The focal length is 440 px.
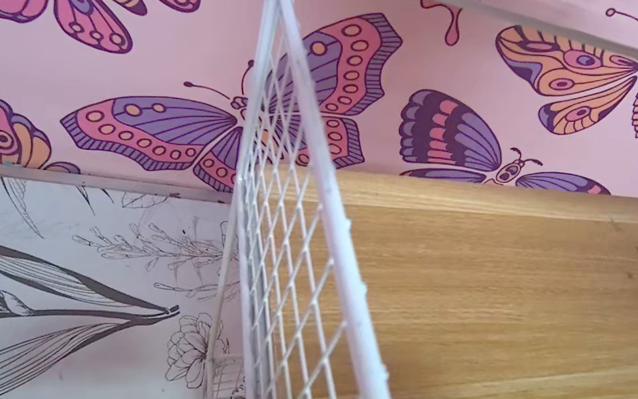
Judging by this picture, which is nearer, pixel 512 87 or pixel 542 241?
pixel 542 241

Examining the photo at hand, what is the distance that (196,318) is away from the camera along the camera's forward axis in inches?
15.69

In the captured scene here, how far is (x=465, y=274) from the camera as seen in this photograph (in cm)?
16.8

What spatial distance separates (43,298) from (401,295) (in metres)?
0.344

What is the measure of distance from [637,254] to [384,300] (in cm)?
14.4

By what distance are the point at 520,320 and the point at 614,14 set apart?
40.9 centimetres

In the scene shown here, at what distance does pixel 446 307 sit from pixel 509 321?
0.026 meters

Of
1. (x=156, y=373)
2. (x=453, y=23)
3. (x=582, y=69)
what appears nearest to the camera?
(x=156, y=373)

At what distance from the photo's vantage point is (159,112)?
1.518 ft

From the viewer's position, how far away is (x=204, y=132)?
48.1 centimetres

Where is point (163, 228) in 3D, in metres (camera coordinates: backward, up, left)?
(-0.456, -0.030, 0.152)

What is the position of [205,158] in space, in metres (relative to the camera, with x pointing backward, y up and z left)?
(-0.502, 0.038, 0.121)

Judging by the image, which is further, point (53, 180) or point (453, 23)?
point (53, 180)

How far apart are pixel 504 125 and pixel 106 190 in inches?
17.22

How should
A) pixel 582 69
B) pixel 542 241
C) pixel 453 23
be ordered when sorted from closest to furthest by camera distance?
1. pixel 542 241
2. pixel 453 23
3. pixel 582 69

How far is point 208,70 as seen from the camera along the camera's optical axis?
438 mm

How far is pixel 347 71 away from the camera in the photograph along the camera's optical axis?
442 millimetres

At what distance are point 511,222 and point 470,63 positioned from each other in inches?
11.51

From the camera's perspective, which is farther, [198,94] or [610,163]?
[610,163]

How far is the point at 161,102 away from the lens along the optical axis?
456 millimetres

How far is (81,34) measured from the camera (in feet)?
1.345

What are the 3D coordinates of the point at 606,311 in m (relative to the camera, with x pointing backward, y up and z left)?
(-0.172, -0.045, -0.122)

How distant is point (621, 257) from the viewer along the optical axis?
0.198m
